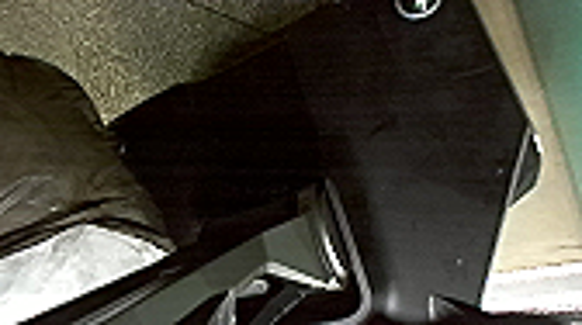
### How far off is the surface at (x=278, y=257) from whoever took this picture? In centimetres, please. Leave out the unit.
26.3

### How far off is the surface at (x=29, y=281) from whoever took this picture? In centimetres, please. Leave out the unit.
26.6

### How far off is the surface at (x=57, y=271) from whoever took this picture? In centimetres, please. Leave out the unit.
27.3

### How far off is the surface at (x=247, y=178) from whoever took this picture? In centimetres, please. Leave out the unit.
45.4

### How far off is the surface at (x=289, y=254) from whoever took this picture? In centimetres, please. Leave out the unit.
27.7

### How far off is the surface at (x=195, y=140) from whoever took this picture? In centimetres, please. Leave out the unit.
50.2

